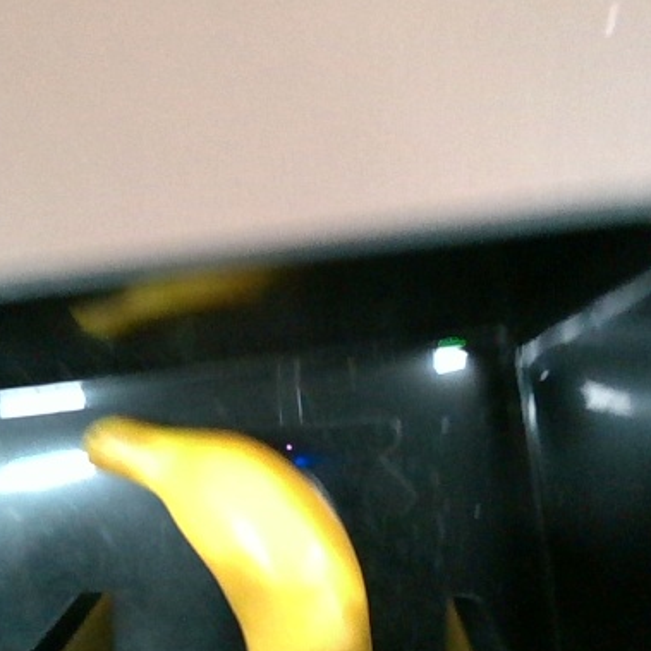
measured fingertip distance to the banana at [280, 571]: 1.7 cm.
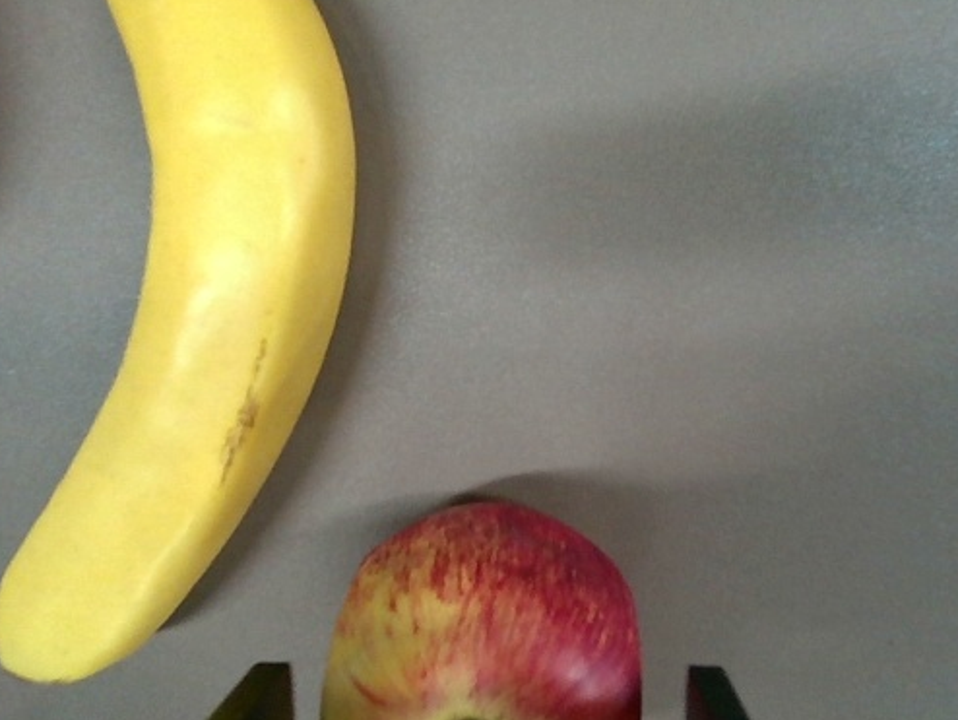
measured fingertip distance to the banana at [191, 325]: 10.2 cm.
